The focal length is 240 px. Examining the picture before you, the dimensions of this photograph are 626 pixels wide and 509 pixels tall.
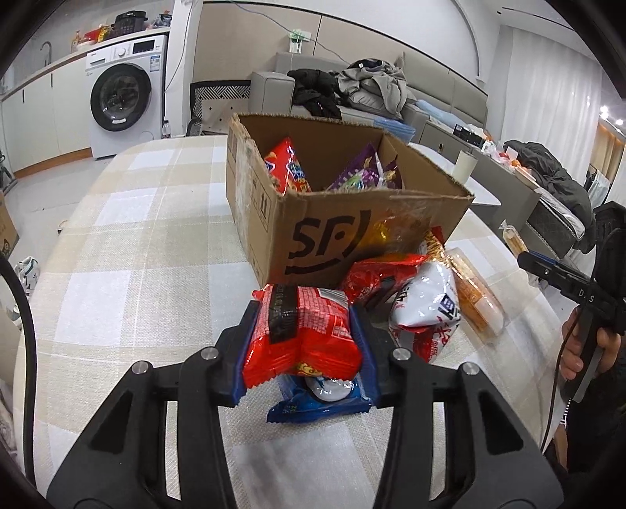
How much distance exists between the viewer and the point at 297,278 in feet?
0.714

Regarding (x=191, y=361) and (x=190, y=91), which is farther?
(x=190, y=91)

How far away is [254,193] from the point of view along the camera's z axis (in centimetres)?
20.6

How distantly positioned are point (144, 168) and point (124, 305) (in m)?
0.348

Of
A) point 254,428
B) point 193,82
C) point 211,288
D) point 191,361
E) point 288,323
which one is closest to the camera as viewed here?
point 191,361

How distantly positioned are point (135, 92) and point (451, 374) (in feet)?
8.171

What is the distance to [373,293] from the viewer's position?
20.8cm

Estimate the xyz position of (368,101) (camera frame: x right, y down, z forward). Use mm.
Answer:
(689, -1593, 2242)

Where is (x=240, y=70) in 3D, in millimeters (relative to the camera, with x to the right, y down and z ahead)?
(-808, -2154, 2303)

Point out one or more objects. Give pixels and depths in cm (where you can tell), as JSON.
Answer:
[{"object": "open cardboard box", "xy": [337, 231], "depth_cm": 19.1}, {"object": "clear cracker pack", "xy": [475, 298]}, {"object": "blue packet", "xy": [319, 407], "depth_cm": 14.9}, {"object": "checked tablecloth", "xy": [129, 251], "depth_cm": 25.4}, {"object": "red snack packet", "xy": [305, 333], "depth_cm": 9.7}, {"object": "purple bag", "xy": [366, 172], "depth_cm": 28.3}]

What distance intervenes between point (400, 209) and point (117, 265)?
324 millimetres

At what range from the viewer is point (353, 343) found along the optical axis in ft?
0.299

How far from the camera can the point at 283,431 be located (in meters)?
0.150

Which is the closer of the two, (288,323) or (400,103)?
(288,323)

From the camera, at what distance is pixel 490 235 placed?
0.450 meters

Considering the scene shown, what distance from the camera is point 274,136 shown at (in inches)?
11.88

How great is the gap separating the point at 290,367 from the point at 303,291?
0.117 feet

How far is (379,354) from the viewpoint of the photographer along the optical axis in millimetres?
78
